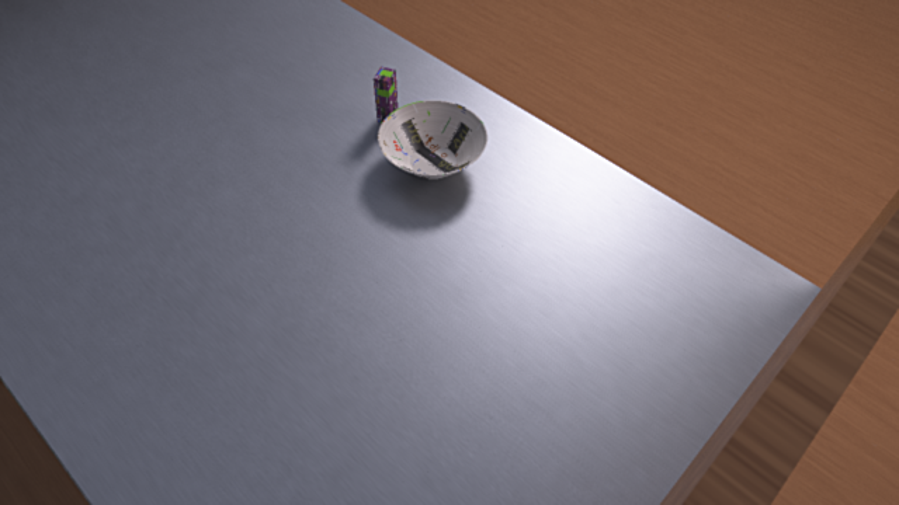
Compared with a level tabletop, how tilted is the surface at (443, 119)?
50°
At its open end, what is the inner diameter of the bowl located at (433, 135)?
16 centimeters
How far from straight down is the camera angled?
38°
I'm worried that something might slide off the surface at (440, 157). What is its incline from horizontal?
0°
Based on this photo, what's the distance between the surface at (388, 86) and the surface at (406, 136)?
8 centimeters
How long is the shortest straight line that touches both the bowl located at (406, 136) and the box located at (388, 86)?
3 centimeters
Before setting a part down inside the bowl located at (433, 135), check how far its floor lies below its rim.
5 centimeters
